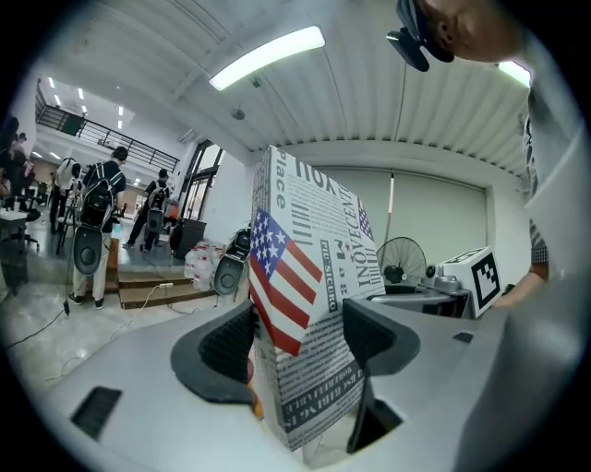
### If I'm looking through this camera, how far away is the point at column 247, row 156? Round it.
About 2.68 m.

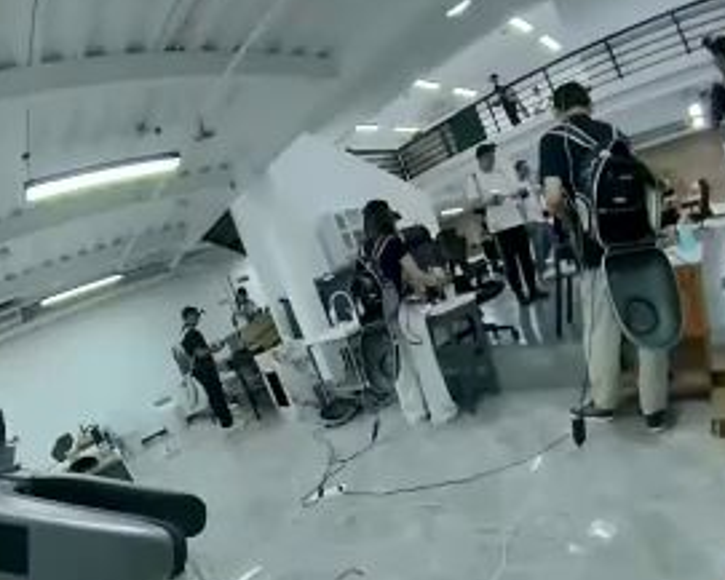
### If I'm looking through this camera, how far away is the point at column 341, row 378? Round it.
About 4.12 m.

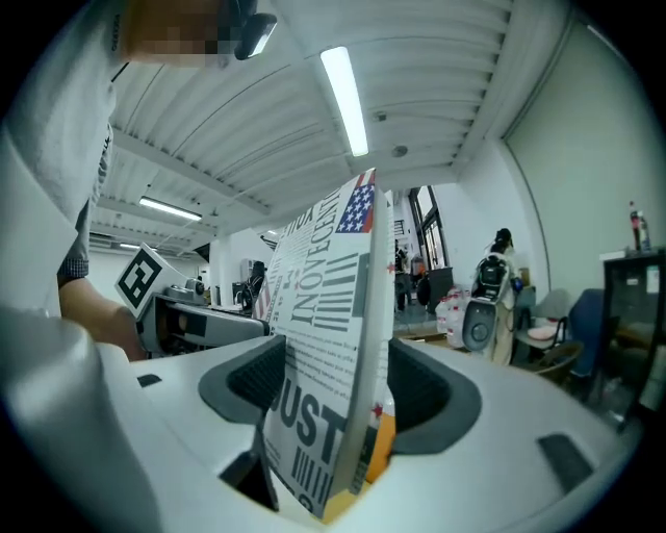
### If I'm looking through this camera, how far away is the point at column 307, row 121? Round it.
About 1.34 m.

